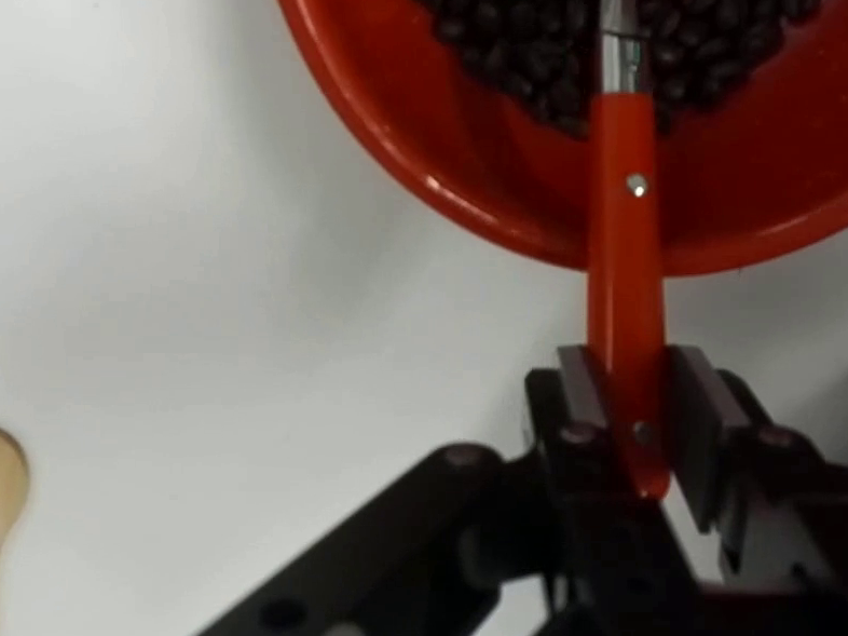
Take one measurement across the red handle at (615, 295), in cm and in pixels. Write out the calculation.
Actual size ≈ 1.5 cm
Endpoints: (588, 296), (661, 294)
Apparent size = sqrt((661 - 588)^2 + (296 - 294)^2) = 73 px
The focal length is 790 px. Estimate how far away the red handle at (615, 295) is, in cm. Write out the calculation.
Distance from the camera = focal length * actual size / apparent size = 790 * 1.5 / 73 = 16.2 cm
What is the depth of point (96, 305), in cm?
23.6
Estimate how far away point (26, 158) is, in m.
0.222
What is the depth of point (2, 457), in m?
0.250
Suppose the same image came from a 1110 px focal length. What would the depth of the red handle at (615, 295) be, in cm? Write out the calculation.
Distance from the camera = focal length * actual size / apparent size = 1110 * 1.5 / 73 = 22.8 cm
